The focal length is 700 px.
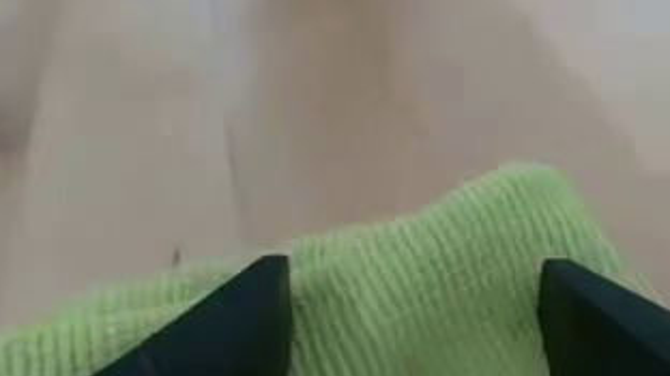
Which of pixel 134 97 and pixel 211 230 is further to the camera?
pixel 134 97

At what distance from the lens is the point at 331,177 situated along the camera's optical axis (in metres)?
0.162

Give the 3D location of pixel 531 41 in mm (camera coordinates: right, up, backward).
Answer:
(58, 43, -203)

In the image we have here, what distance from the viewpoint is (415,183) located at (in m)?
0.159

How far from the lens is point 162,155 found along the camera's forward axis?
6.69 inches

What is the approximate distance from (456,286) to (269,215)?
50mm

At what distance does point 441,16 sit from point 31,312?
5.71 inches

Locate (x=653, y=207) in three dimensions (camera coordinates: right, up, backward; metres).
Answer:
(0.071, -0.004, -0.151)

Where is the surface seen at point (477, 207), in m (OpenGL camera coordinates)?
(0.027, -0.004, -0.128)

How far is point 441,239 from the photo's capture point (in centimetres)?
12.5

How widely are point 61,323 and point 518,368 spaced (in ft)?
0.248

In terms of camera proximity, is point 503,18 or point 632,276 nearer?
point 632,276

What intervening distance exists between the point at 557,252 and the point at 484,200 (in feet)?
0.053

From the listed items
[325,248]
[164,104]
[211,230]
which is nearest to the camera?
[325,248]

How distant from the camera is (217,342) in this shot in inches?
3.04

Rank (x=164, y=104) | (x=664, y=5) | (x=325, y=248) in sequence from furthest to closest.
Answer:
1. (x=664, y=5)
2. (x=164, y=104)
3. (x=325, y=248)

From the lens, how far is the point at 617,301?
0.288 feet

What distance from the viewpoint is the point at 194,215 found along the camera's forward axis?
154 mm

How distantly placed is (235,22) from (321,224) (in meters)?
0.093

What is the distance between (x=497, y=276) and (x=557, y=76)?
0.089m

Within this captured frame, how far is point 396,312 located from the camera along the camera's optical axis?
0.112 meters

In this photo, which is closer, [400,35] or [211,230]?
[211,230]

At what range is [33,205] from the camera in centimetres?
15.8
